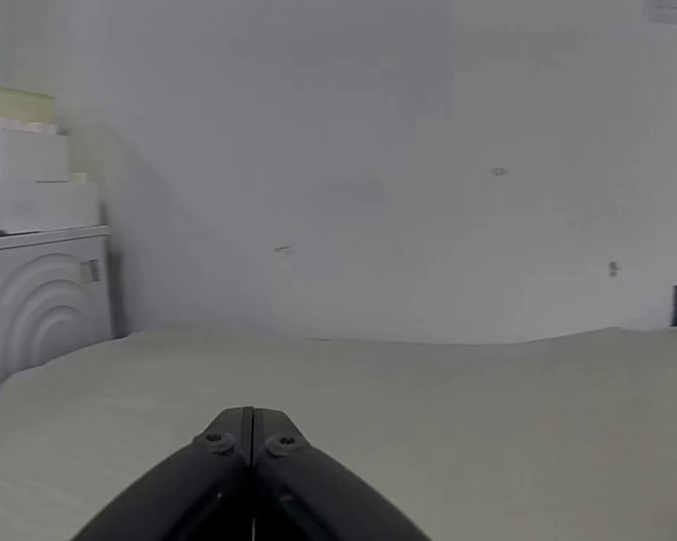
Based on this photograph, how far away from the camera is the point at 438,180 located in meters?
1.22

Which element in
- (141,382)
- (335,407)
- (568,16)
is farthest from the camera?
(568,16)

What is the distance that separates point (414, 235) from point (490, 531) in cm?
89.2

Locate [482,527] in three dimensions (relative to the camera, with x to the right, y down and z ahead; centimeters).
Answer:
(18.4, 31.0, 47.2)

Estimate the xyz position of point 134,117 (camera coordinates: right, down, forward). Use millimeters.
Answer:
(-711, -539, 1380)

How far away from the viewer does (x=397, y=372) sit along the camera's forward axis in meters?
1.00

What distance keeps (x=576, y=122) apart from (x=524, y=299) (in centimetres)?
51.9

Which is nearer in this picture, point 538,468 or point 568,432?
point 538,468

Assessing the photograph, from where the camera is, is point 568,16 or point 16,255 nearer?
point 16,255

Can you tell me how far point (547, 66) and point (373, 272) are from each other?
0.79m

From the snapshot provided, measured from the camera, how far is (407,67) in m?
1.18

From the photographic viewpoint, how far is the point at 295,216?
4.329 ft

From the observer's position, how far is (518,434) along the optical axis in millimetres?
675

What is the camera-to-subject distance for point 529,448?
0.63m

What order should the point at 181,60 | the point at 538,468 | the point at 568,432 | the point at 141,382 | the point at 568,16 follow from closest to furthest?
the point at 538,468, the point at 568,432, the point at 141,382, the point at 568,16, the point at 181,60

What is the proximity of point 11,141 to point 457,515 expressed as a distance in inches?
52.07

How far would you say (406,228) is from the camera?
1257mm

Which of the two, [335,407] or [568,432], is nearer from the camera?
[568,432]

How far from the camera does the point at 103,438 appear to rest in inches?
25.60

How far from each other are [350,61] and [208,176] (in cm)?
58.0

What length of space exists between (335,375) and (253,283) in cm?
51.4

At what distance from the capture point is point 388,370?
3.336 feet

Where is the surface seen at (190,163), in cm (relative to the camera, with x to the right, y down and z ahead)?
(-48.0, -35.0, 136.4)
